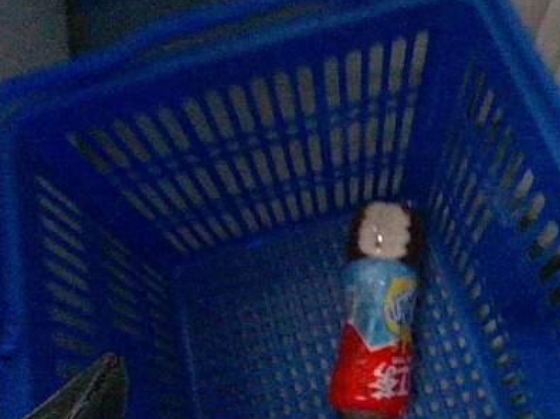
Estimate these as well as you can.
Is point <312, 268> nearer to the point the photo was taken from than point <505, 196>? no
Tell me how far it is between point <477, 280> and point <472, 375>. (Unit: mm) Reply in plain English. Point <477, 280> and point <472, 375> sit about 85mm from each other.
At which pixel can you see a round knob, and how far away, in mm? I don't see any round knob in this image.
